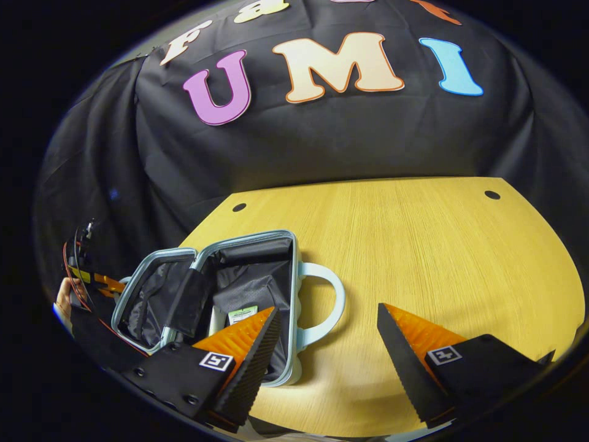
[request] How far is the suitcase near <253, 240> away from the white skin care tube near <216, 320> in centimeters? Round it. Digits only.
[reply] 19
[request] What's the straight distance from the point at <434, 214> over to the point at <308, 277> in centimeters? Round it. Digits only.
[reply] 35
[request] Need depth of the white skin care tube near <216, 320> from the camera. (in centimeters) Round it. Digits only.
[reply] 28
